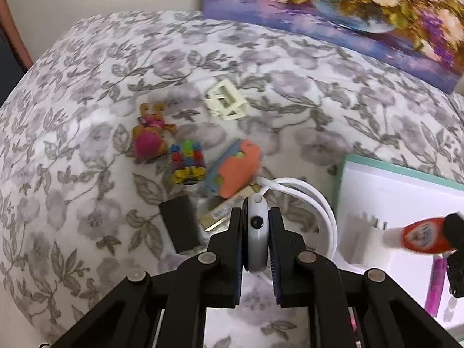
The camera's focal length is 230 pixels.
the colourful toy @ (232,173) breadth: 4.2 centimeters.
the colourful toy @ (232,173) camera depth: 24.1 centimeters.
